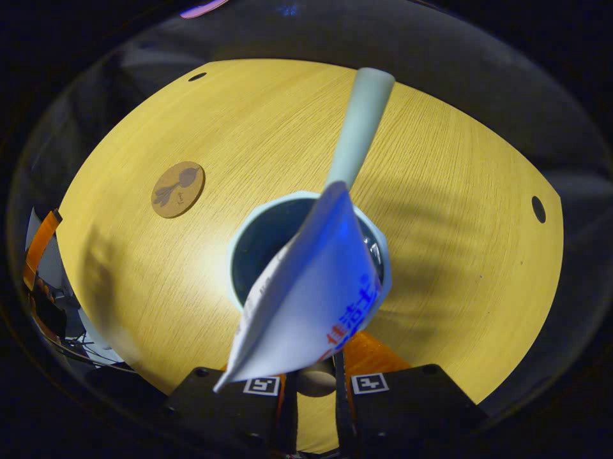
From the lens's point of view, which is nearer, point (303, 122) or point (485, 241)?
point (485, 241)

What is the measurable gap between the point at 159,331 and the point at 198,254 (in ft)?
0.433

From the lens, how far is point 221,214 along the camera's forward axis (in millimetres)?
209

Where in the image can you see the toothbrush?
(358,127)

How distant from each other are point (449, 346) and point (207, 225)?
300mm

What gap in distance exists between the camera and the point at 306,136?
228 millimetres

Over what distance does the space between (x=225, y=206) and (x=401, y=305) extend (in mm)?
212

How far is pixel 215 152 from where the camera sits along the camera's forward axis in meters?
0.235

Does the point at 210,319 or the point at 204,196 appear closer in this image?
the point at 210,319

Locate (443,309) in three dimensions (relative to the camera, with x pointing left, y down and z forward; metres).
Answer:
(-0.134, 0.089, 0.154)

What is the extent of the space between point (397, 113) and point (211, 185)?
279 mm

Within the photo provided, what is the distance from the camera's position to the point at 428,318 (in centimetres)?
15.4

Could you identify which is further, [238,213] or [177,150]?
[177,150]

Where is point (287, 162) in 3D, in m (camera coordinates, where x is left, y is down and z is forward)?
(0.022, -0.085, 0.220)

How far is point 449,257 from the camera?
16.9 cm

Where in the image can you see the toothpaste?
[310,299]

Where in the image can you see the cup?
[310,254]

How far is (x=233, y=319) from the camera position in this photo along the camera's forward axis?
0.175 m

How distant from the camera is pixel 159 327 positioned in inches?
6.86

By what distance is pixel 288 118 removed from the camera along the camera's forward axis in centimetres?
24.2

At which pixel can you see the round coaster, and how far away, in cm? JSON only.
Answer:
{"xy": [178, 189], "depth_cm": 22.3}
